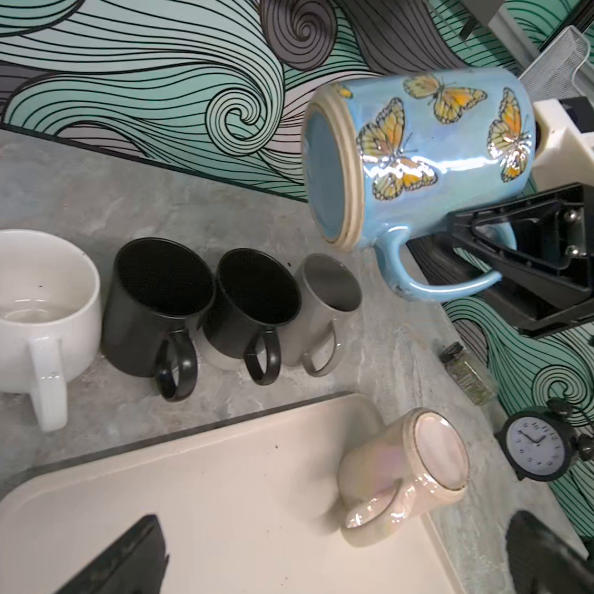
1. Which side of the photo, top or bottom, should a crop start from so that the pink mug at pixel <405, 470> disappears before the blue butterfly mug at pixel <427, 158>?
bottom
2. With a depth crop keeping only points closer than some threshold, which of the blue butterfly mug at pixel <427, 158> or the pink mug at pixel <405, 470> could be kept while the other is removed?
the blue butterfly mug
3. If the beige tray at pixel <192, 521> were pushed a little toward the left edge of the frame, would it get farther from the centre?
yes
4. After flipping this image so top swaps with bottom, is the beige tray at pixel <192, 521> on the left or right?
left
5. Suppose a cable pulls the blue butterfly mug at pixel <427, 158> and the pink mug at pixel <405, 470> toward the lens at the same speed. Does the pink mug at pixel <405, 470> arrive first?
no
